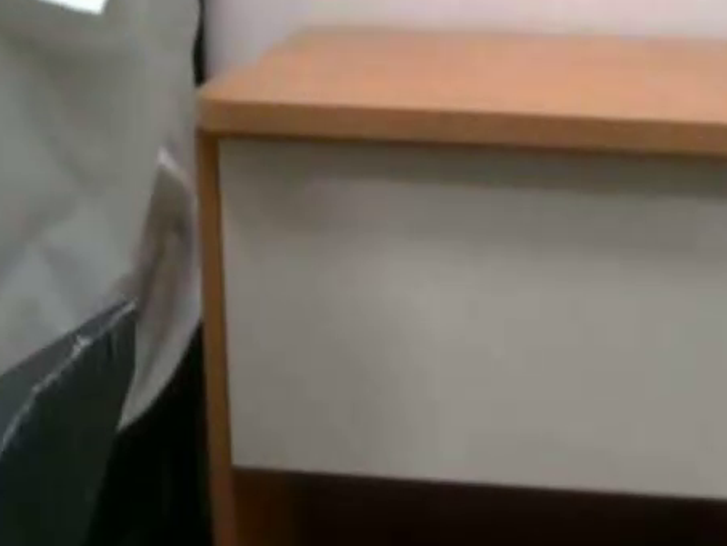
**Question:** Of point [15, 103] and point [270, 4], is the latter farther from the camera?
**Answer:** Yes.

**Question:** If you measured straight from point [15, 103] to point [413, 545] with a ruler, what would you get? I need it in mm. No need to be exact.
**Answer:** 568

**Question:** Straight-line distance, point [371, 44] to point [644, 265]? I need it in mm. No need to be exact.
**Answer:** 267

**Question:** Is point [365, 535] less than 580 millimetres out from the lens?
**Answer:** No.

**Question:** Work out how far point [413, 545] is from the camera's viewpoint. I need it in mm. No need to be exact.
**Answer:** 732

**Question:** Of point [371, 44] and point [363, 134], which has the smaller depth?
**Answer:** point [363, 134]

